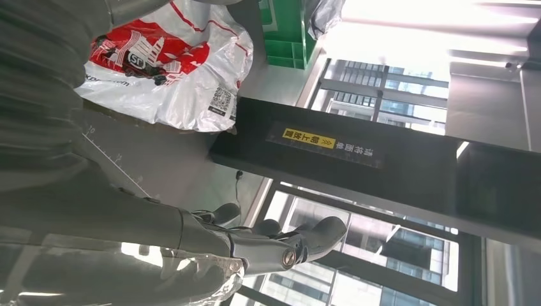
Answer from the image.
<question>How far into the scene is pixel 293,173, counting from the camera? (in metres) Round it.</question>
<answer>0.45 metres</answer>
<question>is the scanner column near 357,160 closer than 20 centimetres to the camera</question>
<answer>No</answer>
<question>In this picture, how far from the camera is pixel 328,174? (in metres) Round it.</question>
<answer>0.44 metres</answer>
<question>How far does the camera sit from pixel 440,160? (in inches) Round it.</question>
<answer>16 inches</answer>
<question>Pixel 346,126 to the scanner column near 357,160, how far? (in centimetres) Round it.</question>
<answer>7 centimetres</answer>
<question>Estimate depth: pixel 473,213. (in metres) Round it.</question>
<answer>0.37 metres</answer>
